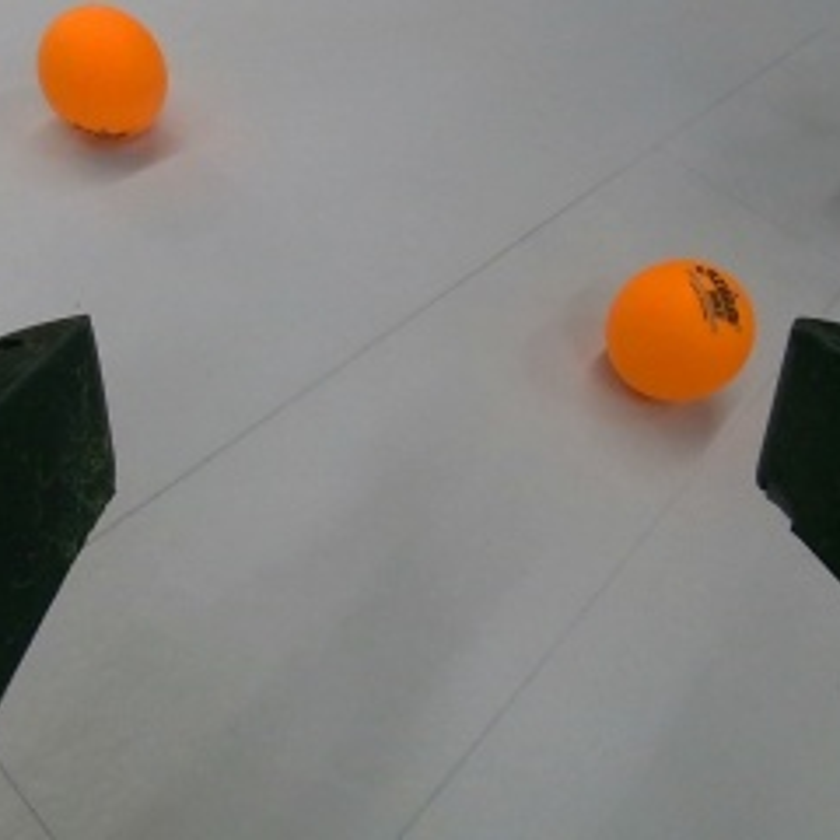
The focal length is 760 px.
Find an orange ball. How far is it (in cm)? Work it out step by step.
Pixel: (680, 323)
Edges: (607, 330), (754, 330)
Apparent span = 754 - 607 = 147 px
True span ≈ 3.8 cm
Depth = focal length * true span / apparent span = 760 * 3.8 / 147 = 19.6 cm
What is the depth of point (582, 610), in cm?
18.1
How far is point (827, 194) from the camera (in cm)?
31.5
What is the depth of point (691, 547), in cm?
19.7
